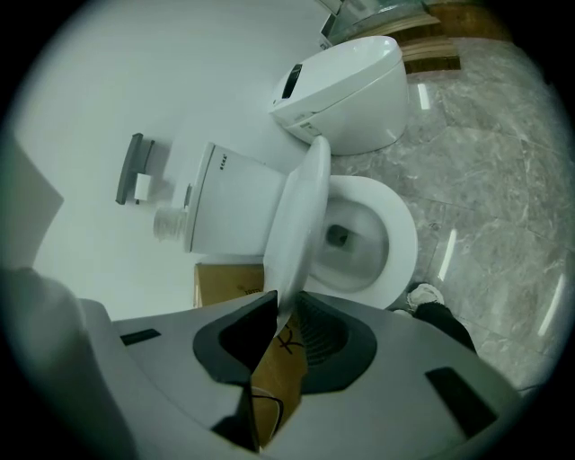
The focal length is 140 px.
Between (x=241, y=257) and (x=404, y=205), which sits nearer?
(x=404, y=205)

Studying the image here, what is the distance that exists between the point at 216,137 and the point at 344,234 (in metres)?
0.74

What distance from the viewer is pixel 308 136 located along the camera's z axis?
24.74 inches

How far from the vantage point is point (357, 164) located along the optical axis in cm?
71.2

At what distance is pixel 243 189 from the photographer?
42.5 centimetres

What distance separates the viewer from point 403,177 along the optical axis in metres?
0.50

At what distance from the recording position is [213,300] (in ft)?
1.45

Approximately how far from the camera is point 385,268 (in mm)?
227

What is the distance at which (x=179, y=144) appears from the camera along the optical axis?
452mm

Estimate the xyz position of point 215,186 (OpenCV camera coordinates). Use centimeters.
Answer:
(-22.0, -12.5, 37.2)

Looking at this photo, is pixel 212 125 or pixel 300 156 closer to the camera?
pixel 212 125

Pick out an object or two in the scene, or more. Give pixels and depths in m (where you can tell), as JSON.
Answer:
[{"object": "brown cardboard box", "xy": [224, 278], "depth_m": 0.608}, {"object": "toilet lid", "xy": [302, 210]}, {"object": "open bowl", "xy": [400, 242], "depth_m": 0.208}]

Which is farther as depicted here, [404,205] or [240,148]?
[240,148]

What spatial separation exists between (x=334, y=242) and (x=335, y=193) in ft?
0.94

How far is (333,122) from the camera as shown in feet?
1.55

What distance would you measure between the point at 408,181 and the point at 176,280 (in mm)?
1262

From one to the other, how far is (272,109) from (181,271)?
0.94 meters

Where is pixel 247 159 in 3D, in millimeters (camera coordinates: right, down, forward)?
(-131, -223, 405)
